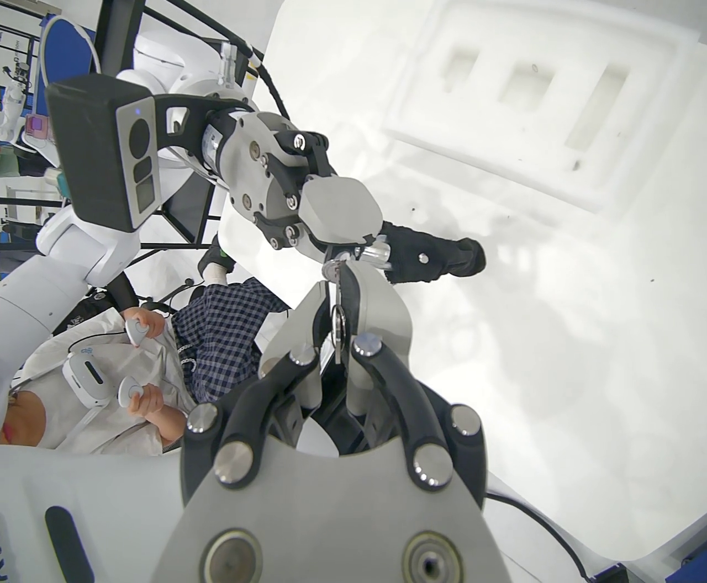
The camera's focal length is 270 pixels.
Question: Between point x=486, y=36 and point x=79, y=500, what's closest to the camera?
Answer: point x=79, y=500

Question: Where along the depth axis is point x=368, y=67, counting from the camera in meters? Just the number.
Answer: 0.439

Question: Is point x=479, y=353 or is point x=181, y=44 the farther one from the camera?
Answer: point x=479, y=353

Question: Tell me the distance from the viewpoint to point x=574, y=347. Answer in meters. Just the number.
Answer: 0.319

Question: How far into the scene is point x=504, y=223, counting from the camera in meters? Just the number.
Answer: 0.356

